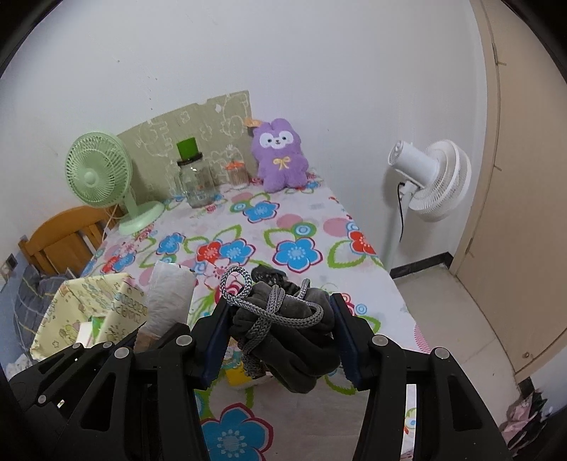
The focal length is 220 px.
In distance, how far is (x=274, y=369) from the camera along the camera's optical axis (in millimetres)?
94

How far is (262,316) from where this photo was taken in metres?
0.09

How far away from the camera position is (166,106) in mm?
494

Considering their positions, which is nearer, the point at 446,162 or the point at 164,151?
the point at 446,162

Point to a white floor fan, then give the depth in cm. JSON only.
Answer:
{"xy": [431, 177], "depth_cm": 53.2}

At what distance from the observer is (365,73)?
0.50 metres

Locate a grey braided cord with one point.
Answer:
(269, 305)

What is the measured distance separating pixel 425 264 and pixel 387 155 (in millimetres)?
786

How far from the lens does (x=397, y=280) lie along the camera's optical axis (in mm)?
1122

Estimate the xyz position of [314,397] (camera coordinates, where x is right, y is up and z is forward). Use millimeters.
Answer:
(34, -158, 181)

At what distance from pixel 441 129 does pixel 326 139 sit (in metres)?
0.53

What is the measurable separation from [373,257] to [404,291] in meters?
0.94

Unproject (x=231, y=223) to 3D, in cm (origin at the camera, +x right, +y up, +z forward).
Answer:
(-10.9, 4.3, 46.8)

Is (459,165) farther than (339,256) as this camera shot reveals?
Yes

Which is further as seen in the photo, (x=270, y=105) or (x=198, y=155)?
(x=270, y=105)

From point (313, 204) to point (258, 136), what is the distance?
0.842 feet

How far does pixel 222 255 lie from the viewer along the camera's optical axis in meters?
0.39

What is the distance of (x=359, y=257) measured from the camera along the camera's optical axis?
330 mm

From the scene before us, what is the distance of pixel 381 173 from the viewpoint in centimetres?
72.6
